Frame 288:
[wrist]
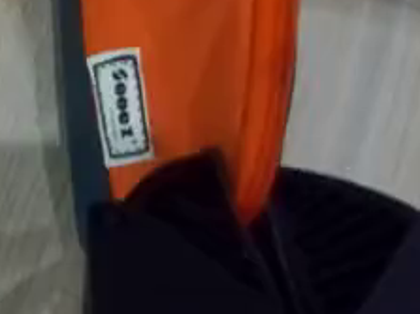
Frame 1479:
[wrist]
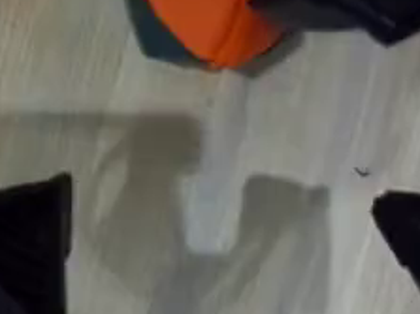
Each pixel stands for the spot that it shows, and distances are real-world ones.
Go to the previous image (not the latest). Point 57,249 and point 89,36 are 3.2 inches apart.
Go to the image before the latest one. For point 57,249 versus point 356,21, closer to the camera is point 57,249.
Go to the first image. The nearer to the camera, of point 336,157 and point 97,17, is point 97,17.
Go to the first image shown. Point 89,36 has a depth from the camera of 9.0 inches.
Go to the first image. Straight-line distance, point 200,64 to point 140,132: 1.4 inches.
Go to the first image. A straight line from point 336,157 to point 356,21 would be 2.5 inches long.
